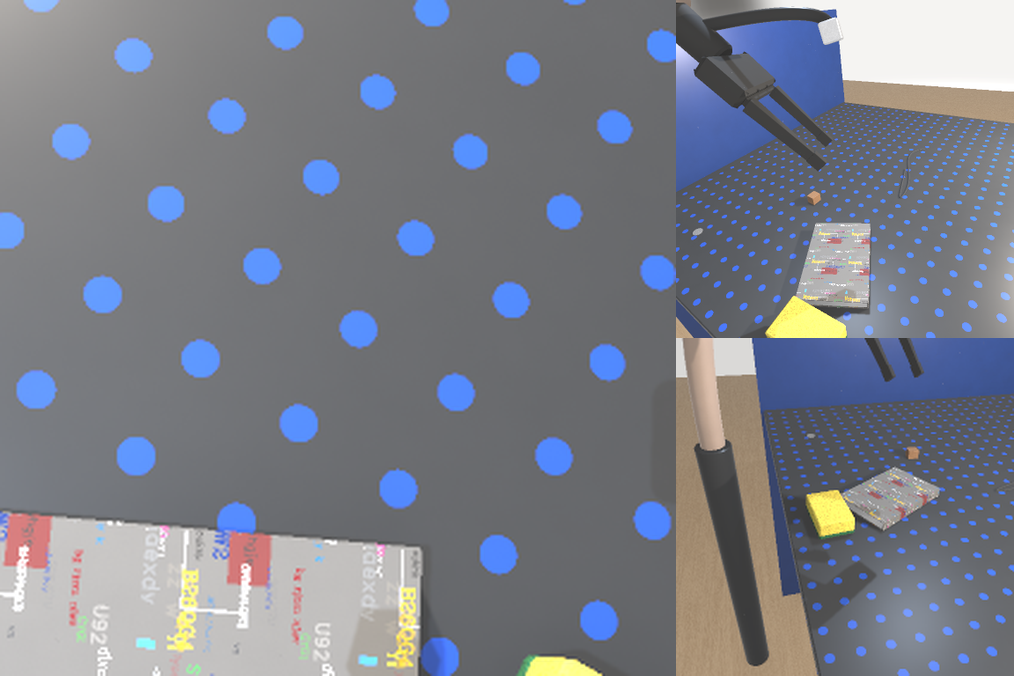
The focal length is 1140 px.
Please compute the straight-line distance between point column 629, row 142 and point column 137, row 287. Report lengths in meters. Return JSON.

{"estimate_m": 0.194}

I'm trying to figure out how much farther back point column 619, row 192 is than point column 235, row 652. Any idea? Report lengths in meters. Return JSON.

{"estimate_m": 0.091}

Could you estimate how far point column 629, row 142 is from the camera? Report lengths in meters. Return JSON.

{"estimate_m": 0.452}

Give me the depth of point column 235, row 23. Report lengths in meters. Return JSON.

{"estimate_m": 0.425}

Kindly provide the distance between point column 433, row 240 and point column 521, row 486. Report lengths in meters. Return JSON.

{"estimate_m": 0.093}

